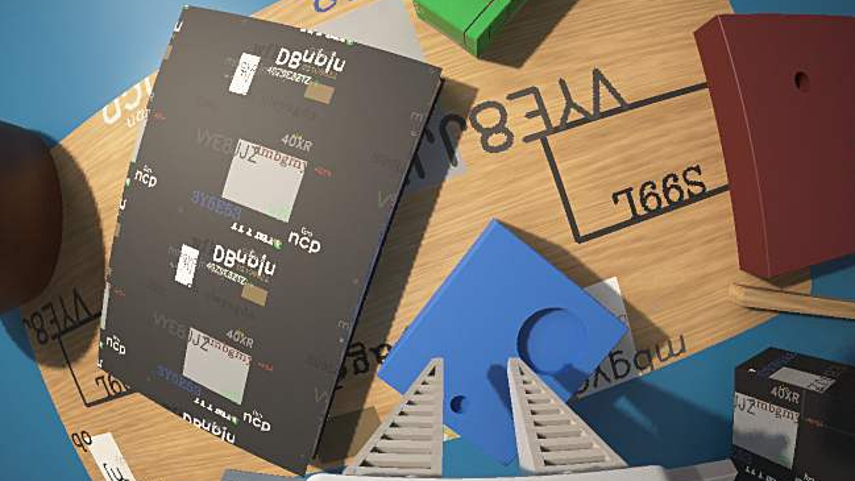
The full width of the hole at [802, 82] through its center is 0.4 inches.
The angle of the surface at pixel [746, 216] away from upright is 0°.
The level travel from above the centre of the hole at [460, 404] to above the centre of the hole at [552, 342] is 1.7 inches.
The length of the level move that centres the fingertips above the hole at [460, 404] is 1.0 inches.
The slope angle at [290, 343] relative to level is 0°.
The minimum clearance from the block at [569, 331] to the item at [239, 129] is 0.8 inches.
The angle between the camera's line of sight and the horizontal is 82°.
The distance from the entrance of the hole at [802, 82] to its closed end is 0.3 inches.
